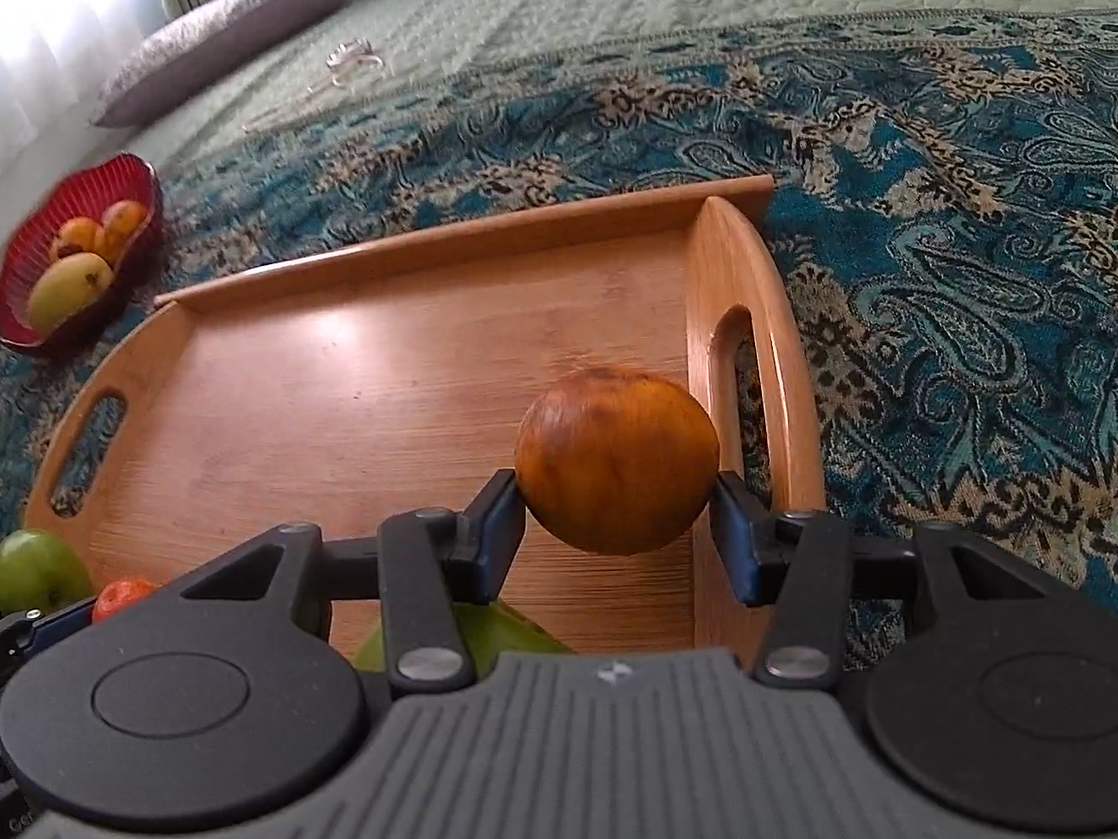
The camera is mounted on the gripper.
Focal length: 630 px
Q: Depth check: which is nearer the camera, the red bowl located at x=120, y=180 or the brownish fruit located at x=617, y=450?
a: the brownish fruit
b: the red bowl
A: a
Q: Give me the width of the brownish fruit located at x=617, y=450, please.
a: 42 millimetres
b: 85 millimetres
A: a
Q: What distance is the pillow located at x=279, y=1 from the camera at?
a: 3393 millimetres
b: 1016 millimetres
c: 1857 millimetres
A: b
